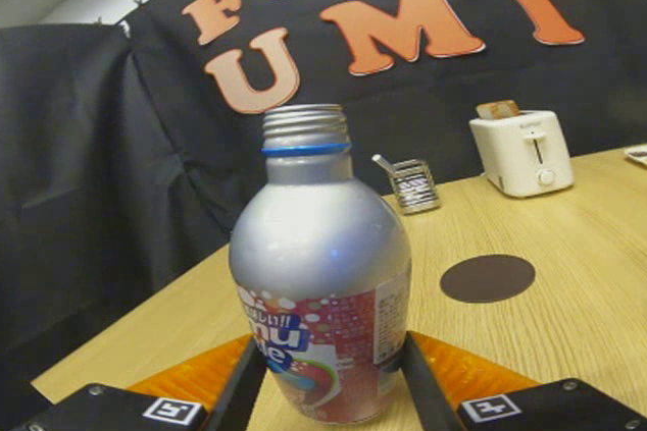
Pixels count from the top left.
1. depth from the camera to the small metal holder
roughly 598 millimetres
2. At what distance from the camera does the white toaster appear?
roughly 436 millimetres
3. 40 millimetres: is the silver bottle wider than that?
yes
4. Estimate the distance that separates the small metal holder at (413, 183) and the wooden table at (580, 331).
roughly 457 millimetres
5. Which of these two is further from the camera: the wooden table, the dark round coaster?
the dark round coaster
